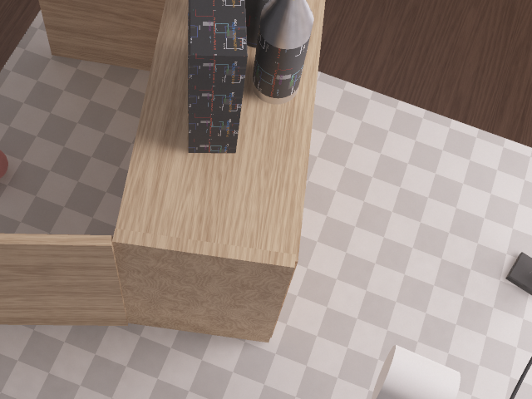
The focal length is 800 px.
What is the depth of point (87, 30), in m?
1.38
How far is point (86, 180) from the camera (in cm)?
136.1
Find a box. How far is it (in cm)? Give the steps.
Location: (215, 73)
Edge pixels: (188, 76), (244, 76)
Span in the image = 244 - 188 = 56 px
Physical span: about 6.2 cm
Distance from the camera = focal length * physical span / span in the image = 800 * 6.2 / 56 = 88.6 cm
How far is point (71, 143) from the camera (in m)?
1.39
